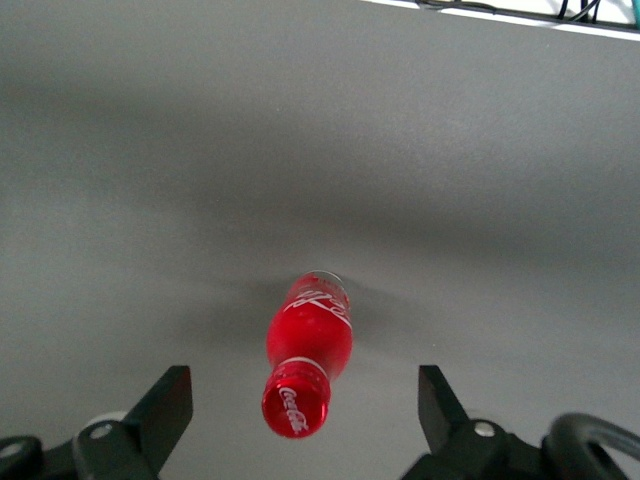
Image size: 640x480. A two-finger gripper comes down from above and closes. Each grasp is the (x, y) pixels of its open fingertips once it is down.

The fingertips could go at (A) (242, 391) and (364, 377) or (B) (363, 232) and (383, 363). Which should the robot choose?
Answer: A

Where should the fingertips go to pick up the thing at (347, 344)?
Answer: [[244, 359], [359, 362]]

